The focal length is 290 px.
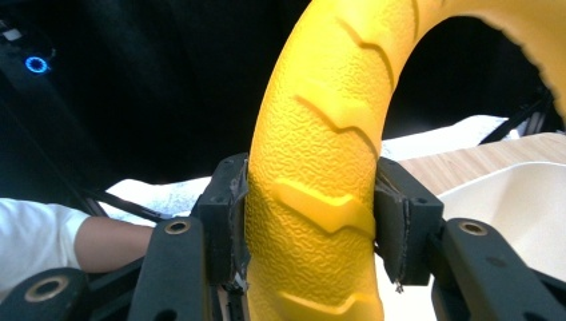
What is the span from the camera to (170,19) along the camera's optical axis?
102.2 centimetres

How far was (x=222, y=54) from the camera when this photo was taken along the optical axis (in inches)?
43.65

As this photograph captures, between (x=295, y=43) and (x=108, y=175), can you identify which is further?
(x=108, y=175)

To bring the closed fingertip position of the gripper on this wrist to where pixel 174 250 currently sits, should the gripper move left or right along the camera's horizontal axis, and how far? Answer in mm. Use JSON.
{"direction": "left", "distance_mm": 32}

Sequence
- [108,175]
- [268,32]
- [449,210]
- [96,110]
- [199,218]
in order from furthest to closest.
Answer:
1. [108,175]
2. [96,110]
3. [268,32]
4. [449,210]
5. [199,218]

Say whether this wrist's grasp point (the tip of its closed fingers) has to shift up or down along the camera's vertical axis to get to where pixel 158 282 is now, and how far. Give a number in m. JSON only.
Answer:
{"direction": "down", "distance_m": 0.017}

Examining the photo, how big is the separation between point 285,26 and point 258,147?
1104 mm

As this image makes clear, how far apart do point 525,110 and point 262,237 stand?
4.948ft

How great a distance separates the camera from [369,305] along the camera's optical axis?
82mm

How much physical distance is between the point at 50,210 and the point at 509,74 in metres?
1.52

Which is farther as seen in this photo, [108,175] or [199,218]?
[108,175]

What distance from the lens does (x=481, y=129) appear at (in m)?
1.35

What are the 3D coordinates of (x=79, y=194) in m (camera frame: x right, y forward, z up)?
(-0.943, 1.338, -0.160)

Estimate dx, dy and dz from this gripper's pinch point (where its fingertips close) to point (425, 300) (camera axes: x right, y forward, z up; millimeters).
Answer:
(143, 195, -143)

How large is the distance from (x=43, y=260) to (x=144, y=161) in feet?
3.41

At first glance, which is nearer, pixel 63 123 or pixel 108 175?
pixel 63 123

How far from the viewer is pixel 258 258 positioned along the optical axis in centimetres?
8.6

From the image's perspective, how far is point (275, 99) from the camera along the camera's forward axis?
83 millimetres

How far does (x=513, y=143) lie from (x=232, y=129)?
1.02 m

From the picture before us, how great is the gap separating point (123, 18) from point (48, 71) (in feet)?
1.31

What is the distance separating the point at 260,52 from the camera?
3.679 feet

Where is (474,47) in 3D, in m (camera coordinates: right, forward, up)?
(0.771, 1.156, 0.452)

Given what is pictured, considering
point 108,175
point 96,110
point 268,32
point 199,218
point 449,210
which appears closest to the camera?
point 199,218

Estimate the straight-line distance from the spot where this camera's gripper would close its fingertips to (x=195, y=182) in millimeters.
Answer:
1453

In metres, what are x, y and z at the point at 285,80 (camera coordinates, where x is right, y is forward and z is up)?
(0.001, 0.083, 0.023)

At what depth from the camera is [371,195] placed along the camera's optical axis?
8.5cm

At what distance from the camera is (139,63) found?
1107mm
